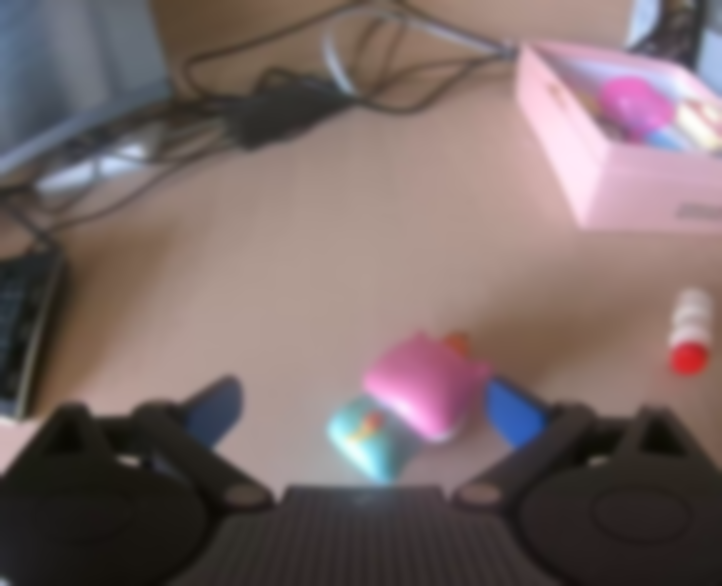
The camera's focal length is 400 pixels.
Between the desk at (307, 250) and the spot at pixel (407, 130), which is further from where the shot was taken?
The spot at pixel (407, 130)

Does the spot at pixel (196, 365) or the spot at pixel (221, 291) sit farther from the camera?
The spot at pixel (221, 291)

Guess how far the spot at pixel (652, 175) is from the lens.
19 centimetres

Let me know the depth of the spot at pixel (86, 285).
27 centimetres

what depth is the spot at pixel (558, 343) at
19 centimetres

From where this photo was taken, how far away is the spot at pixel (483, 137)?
31 centimetres

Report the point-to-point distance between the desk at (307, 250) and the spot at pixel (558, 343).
16 centimetres

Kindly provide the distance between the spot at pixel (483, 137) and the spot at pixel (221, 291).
24 centimetres

